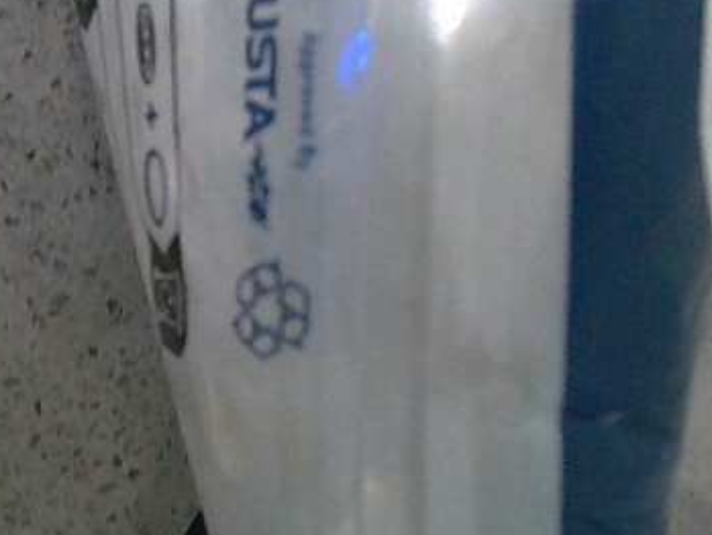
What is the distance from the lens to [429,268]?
0.175ft

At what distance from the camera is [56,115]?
133mm

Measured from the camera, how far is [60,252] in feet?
0.456

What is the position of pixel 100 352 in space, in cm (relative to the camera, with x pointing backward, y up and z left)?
(-15.0, -1.6, 4.8)

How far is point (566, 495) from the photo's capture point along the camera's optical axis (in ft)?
0.188

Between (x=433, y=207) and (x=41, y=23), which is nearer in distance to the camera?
(x=433, y=207)

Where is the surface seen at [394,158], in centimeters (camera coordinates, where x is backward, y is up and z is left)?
(-5.2, 0.7, -0.2)

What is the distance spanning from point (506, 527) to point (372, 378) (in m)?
0.014

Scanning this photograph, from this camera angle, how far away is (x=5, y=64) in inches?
4.92

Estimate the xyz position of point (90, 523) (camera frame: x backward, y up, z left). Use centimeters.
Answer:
(-15.6, -5.0, 5.2)

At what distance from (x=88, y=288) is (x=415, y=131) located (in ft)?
0.352

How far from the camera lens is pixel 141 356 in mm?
157

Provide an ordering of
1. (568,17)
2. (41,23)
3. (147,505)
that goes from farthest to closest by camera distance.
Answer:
(147,505) > (41,23) > (568,17)

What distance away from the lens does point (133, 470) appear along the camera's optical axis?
0.529 feet

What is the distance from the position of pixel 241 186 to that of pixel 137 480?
4.90 inches

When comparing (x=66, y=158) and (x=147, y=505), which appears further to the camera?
(x=147, y=505)

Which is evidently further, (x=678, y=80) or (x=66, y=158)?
(x=66, y=158)

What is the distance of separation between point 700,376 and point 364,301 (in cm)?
36.6

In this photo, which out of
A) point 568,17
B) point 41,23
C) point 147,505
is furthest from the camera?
point 147,505

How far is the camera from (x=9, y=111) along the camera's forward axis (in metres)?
0.127

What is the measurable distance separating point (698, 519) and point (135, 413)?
0.353 m

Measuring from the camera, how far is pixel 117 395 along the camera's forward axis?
0.155m
